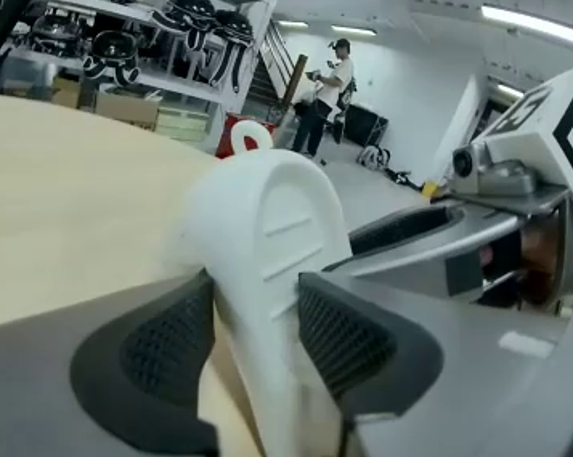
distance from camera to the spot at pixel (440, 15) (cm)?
232.6 centimeters.
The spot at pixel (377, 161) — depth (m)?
4.395 meters, roughly.
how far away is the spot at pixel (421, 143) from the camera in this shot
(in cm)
Approximately 409.1 centimeters.
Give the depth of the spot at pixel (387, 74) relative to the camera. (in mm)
It's 4165 millimeters away.
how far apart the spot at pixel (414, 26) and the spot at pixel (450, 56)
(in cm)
roughly 94.4 centimeters
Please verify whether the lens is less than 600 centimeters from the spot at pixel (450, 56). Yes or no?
yes
